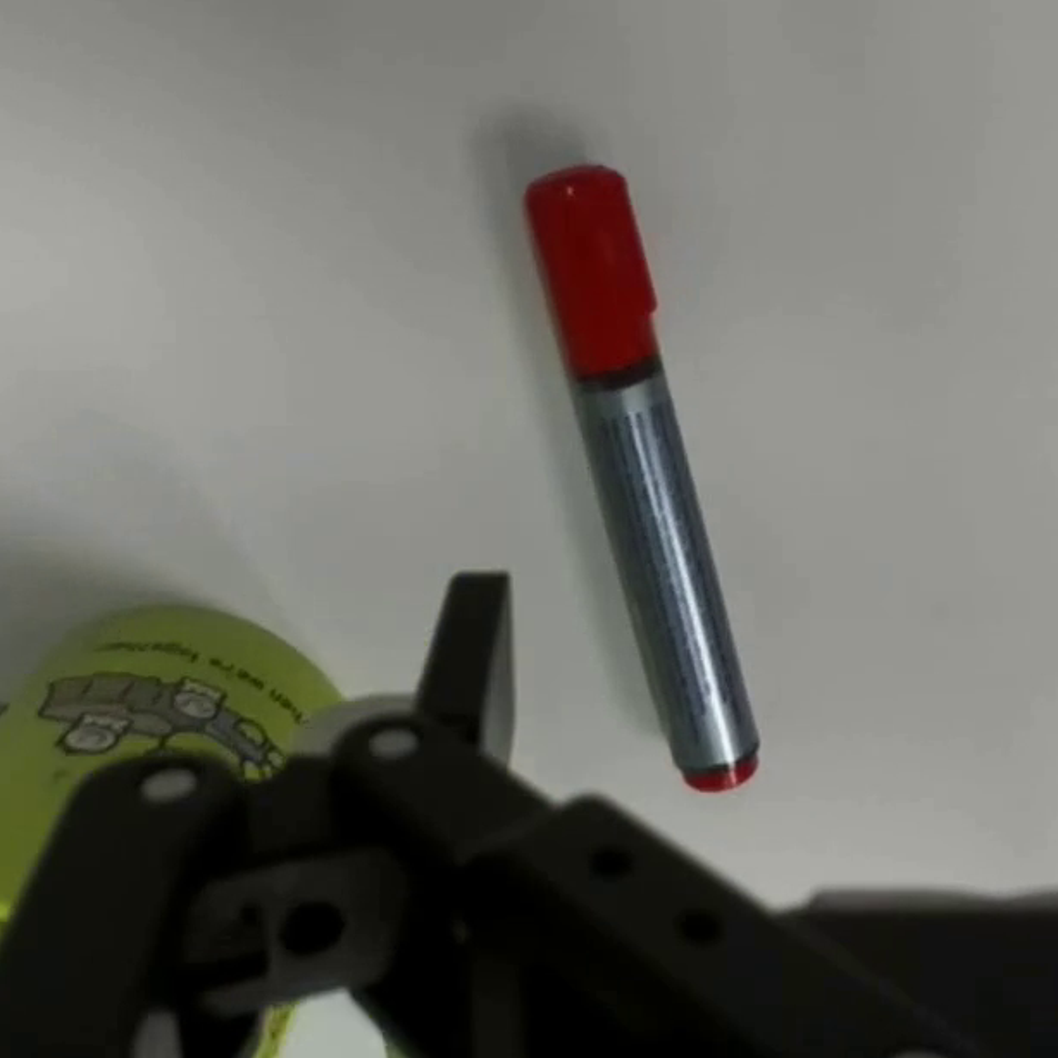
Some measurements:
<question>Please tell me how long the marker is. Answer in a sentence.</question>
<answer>The longest side of the marker is approximately 12.7 centimetres.</answer>
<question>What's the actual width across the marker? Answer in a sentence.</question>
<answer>In reality, the marker is 1.8 centimetres wide.</answer>
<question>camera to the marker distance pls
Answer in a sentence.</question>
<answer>From where the picture was taken, the marker is about 22.2 centimetres away.</answer>
